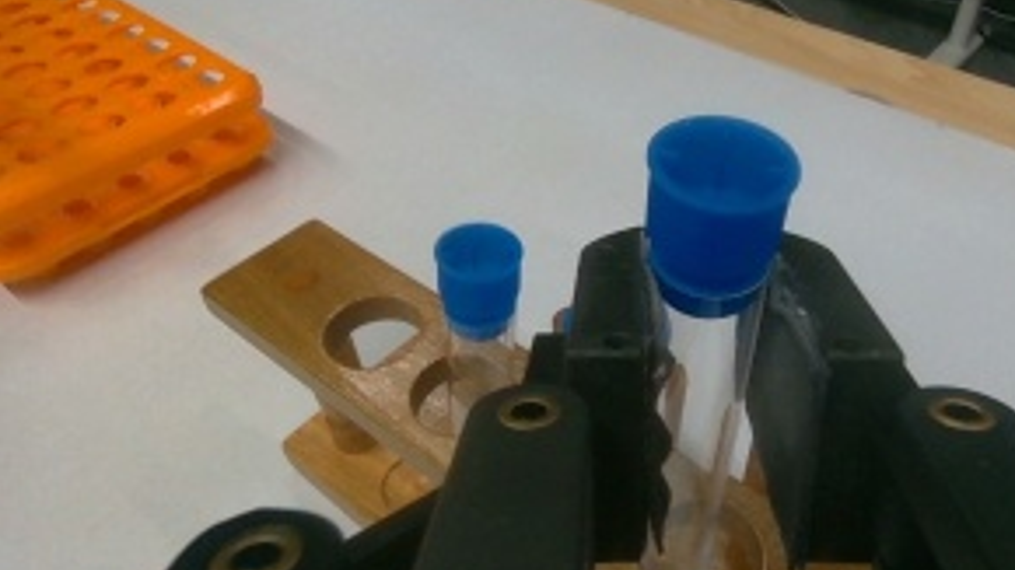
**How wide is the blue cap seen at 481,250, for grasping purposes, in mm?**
14 millimeters.

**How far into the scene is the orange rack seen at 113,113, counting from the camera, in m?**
0.310 meters.

